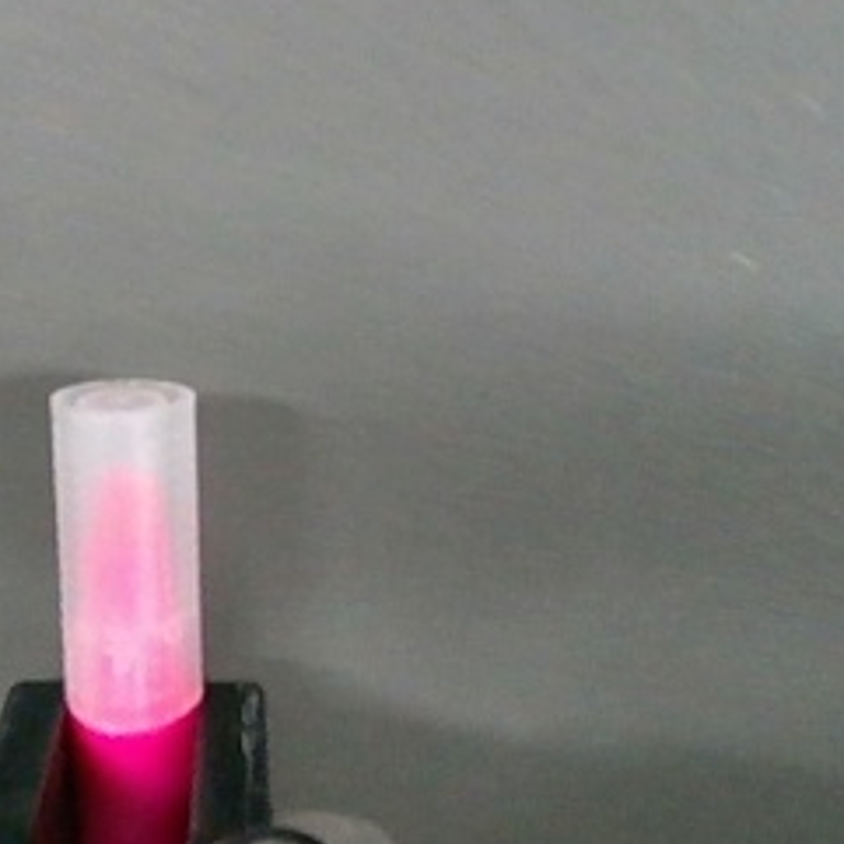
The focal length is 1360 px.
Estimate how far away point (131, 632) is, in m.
0.14
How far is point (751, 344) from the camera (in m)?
0.16
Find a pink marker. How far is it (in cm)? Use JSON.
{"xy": [124, 436], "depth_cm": 13.5}
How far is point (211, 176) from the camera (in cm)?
16.0
